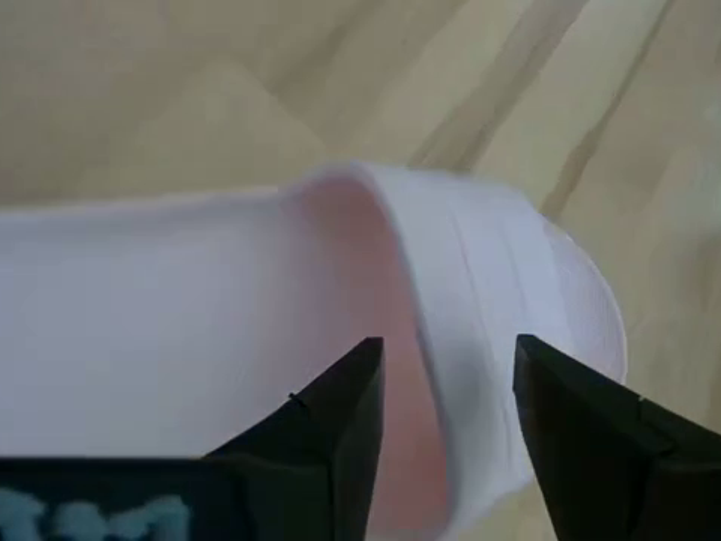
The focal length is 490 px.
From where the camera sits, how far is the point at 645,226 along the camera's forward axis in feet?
0.805

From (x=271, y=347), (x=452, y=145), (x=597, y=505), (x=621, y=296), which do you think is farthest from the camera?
(x=621, y=296)

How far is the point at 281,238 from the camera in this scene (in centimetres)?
16.2

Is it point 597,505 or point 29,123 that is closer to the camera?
point 597,505

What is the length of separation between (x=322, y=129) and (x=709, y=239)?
241mm

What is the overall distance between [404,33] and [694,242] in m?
0.203

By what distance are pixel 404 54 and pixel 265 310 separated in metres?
0.115

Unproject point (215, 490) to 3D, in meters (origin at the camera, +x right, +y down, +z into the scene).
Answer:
(-0.010, 0.016, 0.036)

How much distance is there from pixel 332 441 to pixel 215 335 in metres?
0.099

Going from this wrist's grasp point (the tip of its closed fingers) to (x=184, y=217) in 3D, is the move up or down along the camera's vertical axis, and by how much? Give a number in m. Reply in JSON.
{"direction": "up", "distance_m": 0.035}

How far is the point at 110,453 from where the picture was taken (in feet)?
0.447

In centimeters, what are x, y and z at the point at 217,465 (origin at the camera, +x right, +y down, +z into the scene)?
(-1.0, 1.4, 3.6)

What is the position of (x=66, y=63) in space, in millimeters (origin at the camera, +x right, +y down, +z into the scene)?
(-82, -58, 143)

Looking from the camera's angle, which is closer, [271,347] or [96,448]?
[96,448]

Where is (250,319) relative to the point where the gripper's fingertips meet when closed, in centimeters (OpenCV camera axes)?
(-5.4, -0.4, 4.9)

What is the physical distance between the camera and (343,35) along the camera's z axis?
0.182m

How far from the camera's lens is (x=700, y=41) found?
29.0 cm

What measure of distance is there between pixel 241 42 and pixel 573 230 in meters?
0.162

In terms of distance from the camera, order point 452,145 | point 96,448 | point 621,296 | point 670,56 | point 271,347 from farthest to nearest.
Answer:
point 670,56 > point 621,296 > point 452,145 > point 271,347 > point 96,448

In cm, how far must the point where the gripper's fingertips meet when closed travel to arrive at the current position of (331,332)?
6.1

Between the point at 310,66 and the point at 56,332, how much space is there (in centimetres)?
11.6

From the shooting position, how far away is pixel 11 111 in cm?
13.6

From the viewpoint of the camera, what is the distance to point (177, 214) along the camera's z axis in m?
0.151

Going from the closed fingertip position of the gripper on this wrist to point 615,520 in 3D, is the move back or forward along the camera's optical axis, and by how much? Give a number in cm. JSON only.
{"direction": "back", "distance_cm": 4.6}

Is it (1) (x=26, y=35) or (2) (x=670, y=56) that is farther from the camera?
(2) (x=670, y=56)

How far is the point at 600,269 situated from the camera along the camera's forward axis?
0.226 meters

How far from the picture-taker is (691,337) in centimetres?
25.3
